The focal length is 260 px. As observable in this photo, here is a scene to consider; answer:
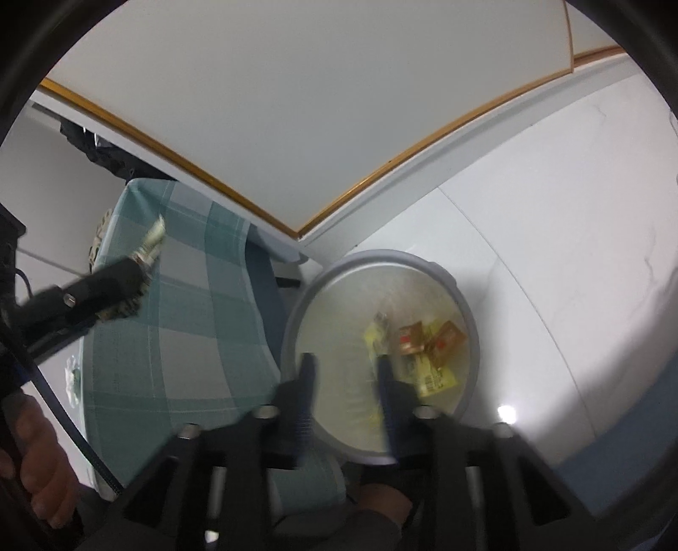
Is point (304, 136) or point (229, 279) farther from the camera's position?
point (229, 279)

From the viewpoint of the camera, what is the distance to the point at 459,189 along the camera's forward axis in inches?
18.13

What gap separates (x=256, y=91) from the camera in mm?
230

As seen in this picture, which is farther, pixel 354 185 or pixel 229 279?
pixel 354 185

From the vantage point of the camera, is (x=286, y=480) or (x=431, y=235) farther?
(x=431, y=235)

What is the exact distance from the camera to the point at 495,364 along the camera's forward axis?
1.186 feet

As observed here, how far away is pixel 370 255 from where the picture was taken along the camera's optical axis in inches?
10.43

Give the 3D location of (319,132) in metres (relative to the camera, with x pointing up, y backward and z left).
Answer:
(0.225, -0.315, 0.035)

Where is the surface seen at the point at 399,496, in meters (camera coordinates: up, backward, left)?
(-0.299, -0.293, -0.081)

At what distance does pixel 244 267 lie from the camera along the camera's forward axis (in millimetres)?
420

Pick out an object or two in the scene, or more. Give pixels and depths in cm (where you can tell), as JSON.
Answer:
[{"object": "small yellow-green wrapper", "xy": [377, 329]}, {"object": "teal checked cloth", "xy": [182, 318], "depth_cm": 25.8}]

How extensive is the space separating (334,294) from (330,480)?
0.219m

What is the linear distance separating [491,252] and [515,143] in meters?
0.275

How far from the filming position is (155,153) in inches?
9.13

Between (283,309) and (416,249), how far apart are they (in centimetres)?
27.3

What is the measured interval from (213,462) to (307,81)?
1.187ft

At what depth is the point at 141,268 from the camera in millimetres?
103

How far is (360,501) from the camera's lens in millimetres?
266
